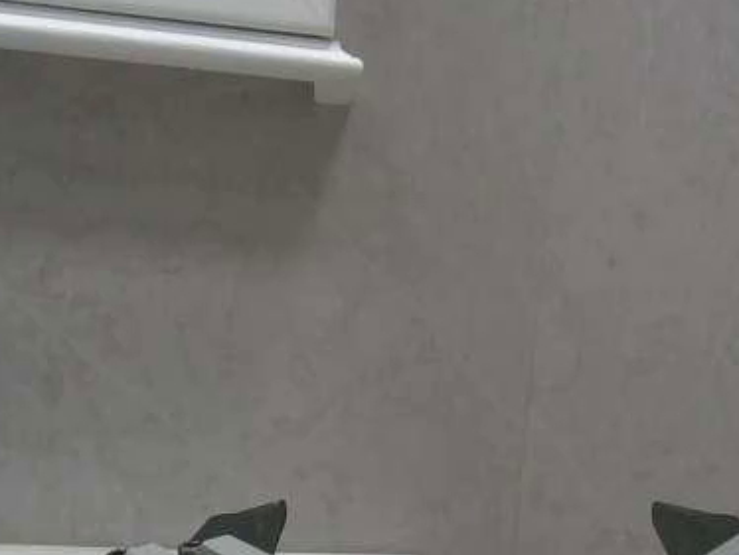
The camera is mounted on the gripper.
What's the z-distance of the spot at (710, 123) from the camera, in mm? 631 mm
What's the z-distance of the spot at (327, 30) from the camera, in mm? 496 mm
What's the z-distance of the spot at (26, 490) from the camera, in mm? 614 mm
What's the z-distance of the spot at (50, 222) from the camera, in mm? 600 mm
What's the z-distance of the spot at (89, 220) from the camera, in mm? 602 mm
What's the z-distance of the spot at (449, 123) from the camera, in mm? 614 mm
